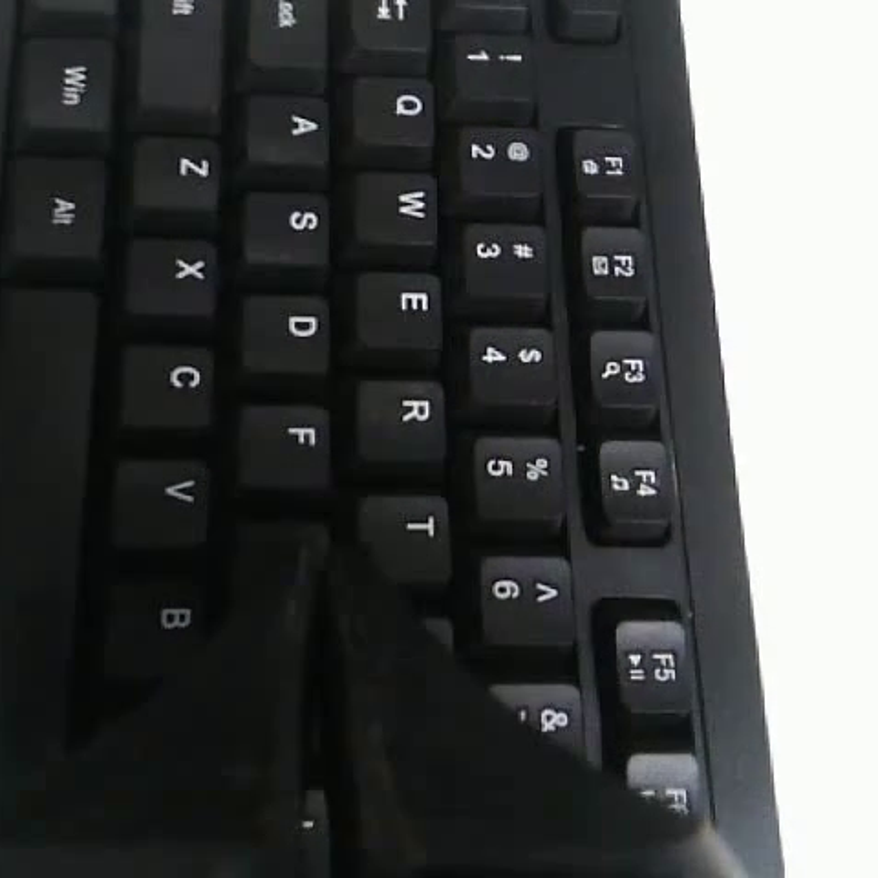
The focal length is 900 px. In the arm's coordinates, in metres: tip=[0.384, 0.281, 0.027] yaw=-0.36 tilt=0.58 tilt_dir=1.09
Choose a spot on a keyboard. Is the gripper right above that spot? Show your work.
Keyboard: pixel (342, 273)
Spot straight below the gripper: (307, 649)
Gap right in the image ≈ 0.006 m
Gap up in the image ≈ 0.062 m
Image right, in the arm's axes = (cos(yaw), sin(yaw)) = (cos(-0.36), sin(-0.36)) = (0.936, -0.352)
Image up, in the arm's axes = (-sin(yaw), cos(yaw)) = (0.352, 0.936)
Move = gap right × image right + gap up × image up = 0.006 × (0.936, -0.352) + 0.062 × (0.352, 0.936) = (0.027, 0.056) m
Target = tip + move = (0.384, 0.281) + (0.027, 0.056) = (0.411, 0.337) m
Length of the move = √(0.027² + 0.056²) = 0.062 m
Lined up (within 0.02 m)? 0.062 ≥ 0.02, so no
